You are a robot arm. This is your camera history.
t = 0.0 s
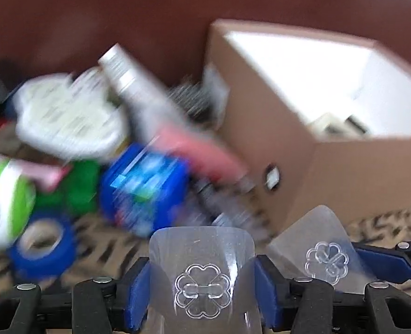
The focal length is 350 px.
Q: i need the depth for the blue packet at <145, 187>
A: Roughly 10.5 inches.
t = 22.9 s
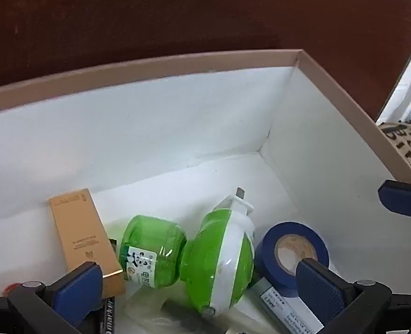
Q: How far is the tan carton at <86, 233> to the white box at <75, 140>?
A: Roughly 2.4 inches.
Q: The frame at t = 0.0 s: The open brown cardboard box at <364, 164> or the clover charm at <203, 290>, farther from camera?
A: The open brown cardboard box.
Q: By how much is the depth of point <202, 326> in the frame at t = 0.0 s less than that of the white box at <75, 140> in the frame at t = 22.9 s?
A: 3.9 inches.
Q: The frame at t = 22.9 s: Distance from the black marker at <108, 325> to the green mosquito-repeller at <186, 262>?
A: Roughly 2.5 inches.
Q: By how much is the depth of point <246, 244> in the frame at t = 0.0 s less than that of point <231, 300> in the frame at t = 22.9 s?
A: 2.3 inches.
